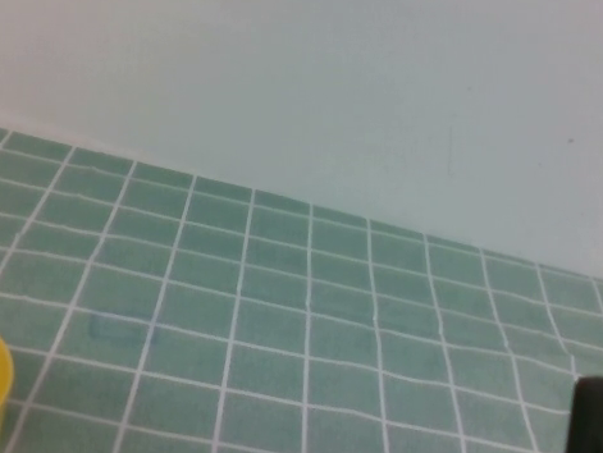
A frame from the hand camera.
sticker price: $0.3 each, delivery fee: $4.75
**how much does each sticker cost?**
$0.3 each

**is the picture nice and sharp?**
not really, it looks a bit soft and blurry.

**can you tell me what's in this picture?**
it shows a green surface with a grid of white lines, a plain pale area behind it, and bits of a yellow thing and a dark thing at the edges.

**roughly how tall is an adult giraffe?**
an adult giraffe is usually about 4.5 to 5.5 metres tall.

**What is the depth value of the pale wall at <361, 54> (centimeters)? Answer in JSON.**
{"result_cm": 57.2}

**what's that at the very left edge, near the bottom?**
it's something yellow with a curved edge, mostly cut off by the frame.

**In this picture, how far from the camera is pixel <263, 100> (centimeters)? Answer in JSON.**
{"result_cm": 59.6}

